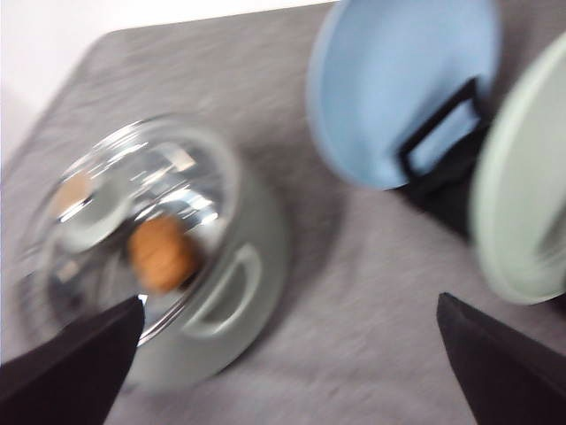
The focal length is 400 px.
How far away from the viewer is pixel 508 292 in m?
0.273

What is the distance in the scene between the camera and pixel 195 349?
1.074 ft

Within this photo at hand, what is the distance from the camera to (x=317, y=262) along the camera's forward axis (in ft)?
1.386

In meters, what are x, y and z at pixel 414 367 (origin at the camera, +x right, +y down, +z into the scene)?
(0.105, 0.132, 0.341)

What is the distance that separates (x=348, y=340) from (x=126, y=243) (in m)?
0.264

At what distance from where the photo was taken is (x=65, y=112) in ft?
2.601

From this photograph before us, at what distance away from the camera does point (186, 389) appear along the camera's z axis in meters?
0.413

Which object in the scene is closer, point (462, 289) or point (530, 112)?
point (530, 112)

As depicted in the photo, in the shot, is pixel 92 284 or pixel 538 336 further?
pixel 92 284

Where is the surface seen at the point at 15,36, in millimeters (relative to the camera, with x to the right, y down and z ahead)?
(-718, -455, 1040)

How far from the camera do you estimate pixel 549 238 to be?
31.0cm

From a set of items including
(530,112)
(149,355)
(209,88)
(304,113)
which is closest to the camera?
(530,112)

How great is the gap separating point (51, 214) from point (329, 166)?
303mm

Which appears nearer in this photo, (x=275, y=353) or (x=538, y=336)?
(x=538, y=336)

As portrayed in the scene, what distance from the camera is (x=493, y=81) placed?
0.444 meters

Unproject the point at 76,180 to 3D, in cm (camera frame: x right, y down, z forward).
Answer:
(-17.6, -2.6, 33.1)

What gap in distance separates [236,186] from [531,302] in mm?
238

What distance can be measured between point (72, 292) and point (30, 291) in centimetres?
3.7

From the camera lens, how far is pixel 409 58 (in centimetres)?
37.2

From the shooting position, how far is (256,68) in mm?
620

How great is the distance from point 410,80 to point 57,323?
0.399m

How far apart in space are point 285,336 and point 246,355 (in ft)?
0.147

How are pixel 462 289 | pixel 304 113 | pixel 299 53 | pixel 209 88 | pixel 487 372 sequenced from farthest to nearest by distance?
pixel 209 88
pixel 299 53
pixel 304 113
pixel 462 289
pixel 487 372
